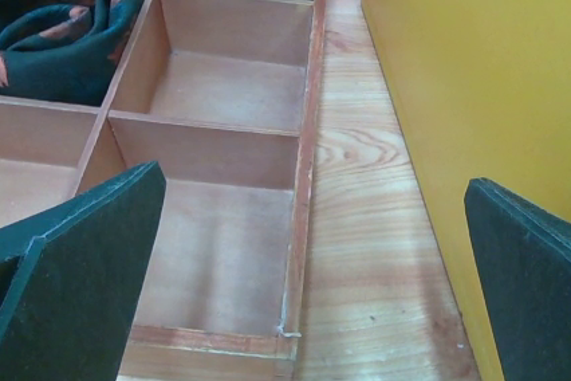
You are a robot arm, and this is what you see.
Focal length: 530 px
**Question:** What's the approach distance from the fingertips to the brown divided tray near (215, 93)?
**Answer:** 11 centimetres

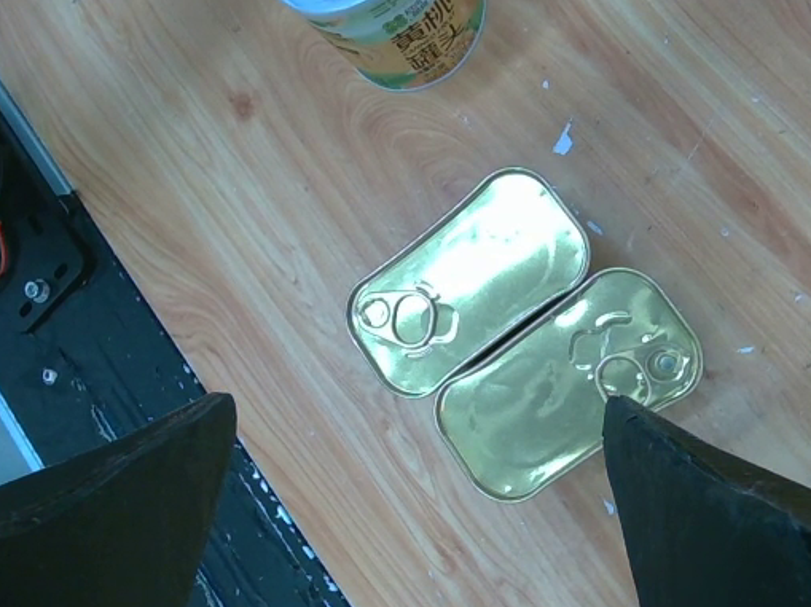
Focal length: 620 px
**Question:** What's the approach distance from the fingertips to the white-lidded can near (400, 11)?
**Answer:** 16 centimetres

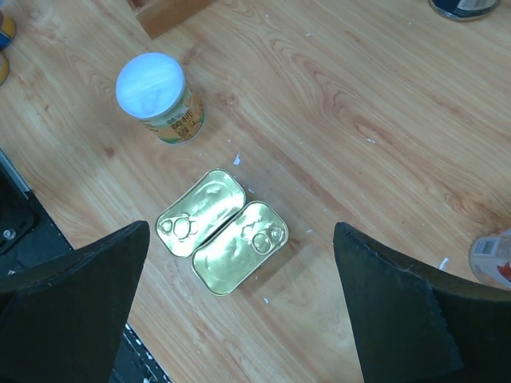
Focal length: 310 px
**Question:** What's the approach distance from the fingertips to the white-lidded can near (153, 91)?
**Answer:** 20 centimetres

